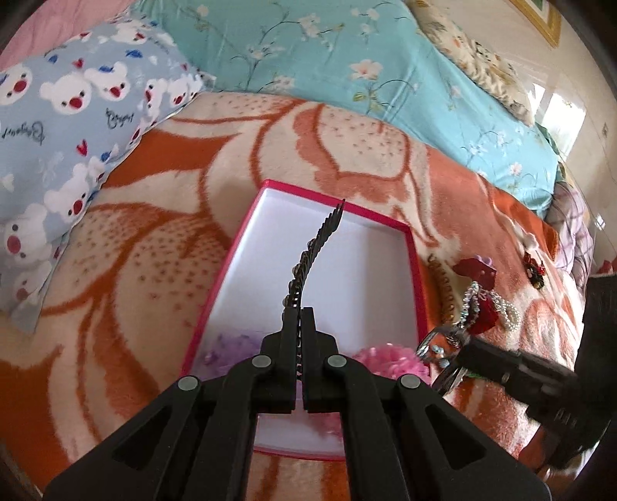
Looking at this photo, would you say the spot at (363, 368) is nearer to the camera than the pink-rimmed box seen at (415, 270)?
Yes

